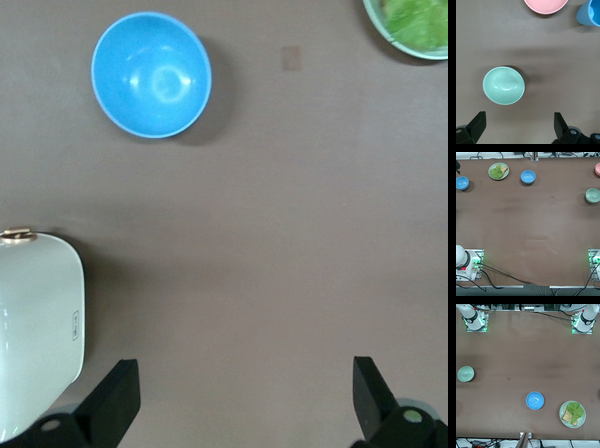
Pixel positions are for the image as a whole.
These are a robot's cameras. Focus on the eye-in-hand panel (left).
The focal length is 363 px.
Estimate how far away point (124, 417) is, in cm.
13.5
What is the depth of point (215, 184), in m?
0.487
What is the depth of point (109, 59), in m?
0.420
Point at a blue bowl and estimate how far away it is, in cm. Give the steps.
Position in the image: (152, 74)
Opposite edges: (91, 75), (211, 75)
Apparent size = 211 - 91 = 120 px
True size ~ 13.7 cm
Distance = focal length * true size / apparent size = 363 * 13.7 / 120 = 41.4 cm
